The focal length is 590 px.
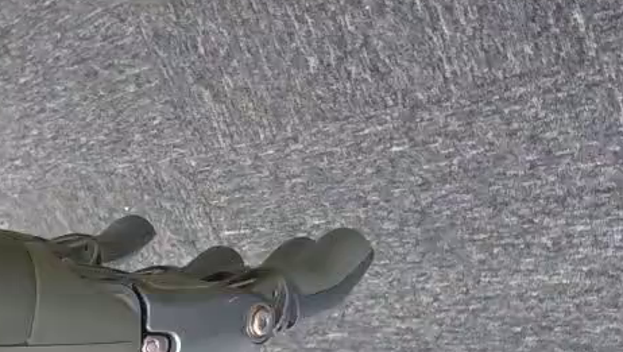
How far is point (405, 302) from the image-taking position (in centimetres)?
78.5

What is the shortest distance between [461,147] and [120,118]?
1.590 feet

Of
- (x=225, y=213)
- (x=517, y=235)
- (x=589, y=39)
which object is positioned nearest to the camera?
(x=589, y=39)

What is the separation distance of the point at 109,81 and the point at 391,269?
1.561 feet

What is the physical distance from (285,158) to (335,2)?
21.1 centimetres

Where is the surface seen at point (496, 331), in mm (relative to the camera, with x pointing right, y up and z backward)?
(217, -186, -750)

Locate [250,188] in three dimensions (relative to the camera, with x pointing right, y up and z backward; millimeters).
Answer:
(-87, -17, -805)

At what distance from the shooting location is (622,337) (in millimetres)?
694

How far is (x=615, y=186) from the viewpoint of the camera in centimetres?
62.9

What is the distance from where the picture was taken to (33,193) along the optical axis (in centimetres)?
101.2

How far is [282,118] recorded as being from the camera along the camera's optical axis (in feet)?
2.429

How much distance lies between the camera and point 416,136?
2.249 ft

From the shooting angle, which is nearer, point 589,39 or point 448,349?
point 589,39

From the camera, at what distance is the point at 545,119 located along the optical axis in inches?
24.67

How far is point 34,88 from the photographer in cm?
89.8

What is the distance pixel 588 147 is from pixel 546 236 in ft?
0.357

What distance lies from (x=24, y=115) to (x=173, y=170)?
31.5 cm

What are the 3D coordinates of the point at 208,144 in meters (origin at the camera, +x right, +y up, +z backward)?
(-0.146, 0.043, -0.804)

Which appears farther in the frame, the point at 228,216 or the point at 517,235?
the point at 228,216

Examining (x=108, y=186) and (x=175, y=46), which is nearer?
(x=175, y=46)

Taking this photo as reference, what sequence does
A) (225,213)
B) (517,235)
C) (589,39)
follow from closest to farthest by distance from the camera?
(589,39), (517,235), (225,213)

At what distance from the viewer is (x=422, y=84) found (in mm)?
656

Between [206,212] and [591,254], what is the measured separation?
48.2 centimetres
